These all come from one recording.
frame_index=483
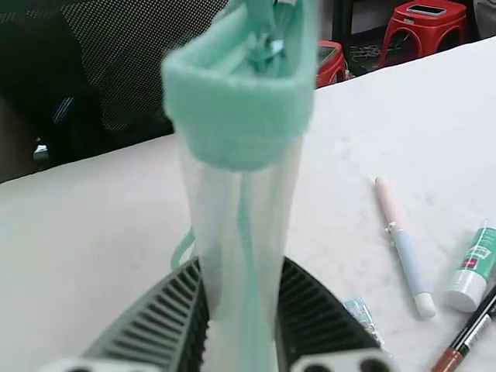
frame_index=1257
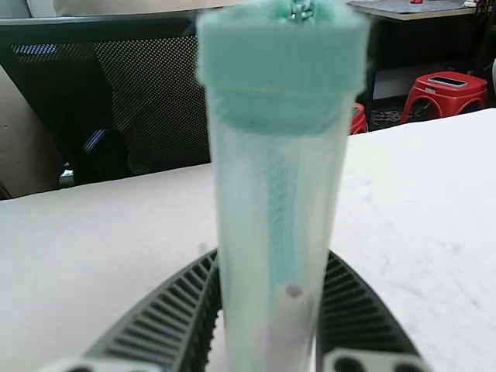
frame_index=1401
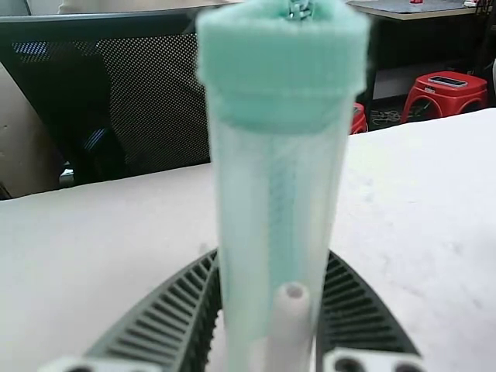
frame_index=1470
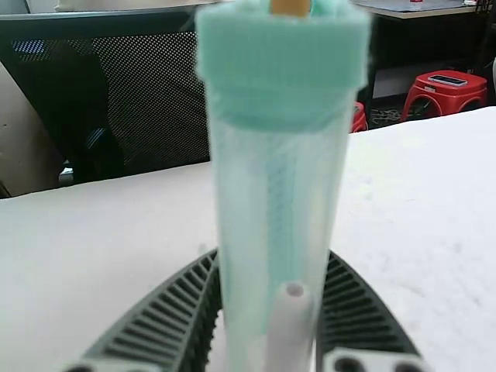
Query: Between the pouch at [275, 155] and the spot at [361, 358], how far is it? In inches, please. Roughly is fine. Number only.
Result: 2
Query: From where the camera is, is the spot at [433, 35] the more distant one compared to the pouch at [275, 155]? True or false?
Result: true
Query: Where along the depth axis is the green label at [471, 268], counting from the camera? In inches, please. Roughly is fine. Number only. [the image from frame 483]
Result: 9
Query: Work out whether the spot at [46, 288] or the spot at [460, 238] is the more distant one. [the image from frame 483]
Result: spot at [46, 288]
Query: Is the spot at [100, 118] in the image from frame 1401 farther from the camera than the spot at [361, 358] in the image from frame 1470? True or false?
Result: true
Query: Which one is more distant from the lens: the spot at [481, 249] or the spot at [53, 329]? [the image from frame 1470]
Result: spot at [481, 249]
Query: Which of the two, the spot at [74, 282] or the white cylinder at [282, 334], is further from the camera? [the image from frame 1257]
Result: spot at [74, 282]
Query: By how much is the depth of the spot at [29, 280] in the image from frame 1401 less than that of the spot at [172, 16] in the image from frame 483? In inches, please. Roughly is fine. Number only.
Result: 7
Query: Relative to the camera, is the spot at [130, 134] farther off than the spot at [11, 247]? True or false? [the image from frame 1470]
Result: true
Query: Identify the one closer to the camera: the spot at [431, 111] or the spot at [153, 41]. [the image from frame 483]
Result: spot at [431, 111]
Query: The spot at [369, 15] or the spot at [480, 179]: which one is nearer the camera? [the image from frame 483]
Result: spot at [480, 179]
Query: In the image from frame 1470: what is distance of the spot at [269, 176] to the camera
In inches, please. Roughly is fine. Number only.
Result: 3
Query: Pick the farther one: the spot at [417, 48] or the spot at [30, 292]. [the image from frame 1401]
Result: spot at [417, 48]
